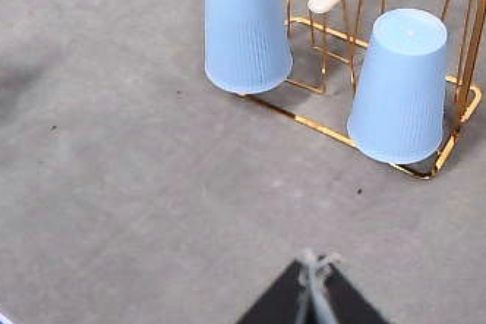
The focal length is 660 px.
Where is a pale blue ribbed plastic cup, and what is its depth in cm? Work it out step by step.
Position in the image: (249, 60)
Edge pixels: (205, 21), (283, 21)
Apparent size = 283 - 205 = 78 px
Physical size ≈ 6.4 cm
Depth = focal length · physical size / apparent size = 660 · 6.4 / 78 = 54.2 cm
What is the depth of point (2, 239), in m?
0.550
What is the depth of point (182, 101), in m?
0.645
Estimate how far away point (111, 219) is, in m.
0.562
